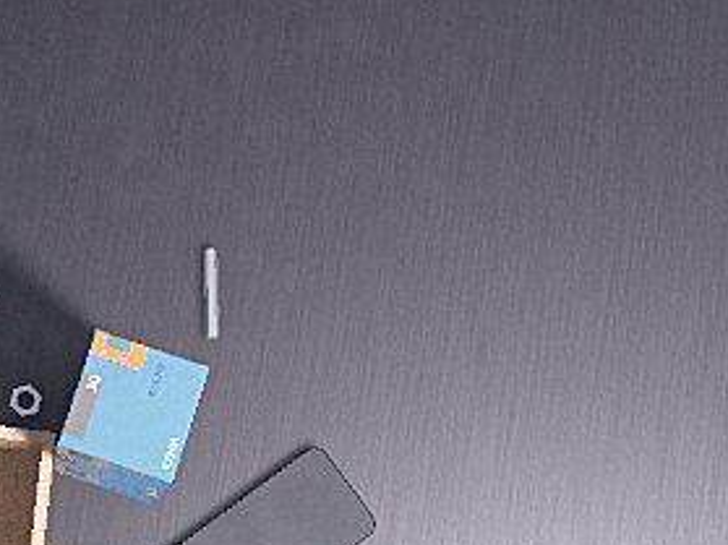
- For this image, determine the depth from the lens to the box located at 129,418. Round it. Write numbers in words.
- One hundred eight centimetres.
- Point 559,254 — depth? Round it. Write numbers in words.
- One hundred thirty-five centimetres.
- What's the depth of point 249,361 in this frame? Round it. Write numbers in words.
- One hundred thirty centimetres.
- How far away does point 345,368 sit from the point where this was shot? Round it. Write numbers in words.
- One hundred thirty-one centimetres.
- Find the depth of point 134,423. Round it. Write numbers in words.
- One hundred eight centimetres.
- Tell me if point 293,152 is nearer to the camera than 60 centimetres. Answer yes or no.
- No.
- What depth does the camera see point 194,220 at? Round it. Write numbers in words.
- One hundred thirty-one centimetres.
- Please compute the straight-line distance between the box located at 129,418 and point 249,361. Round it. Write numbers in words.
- Twenty-three centimetres.
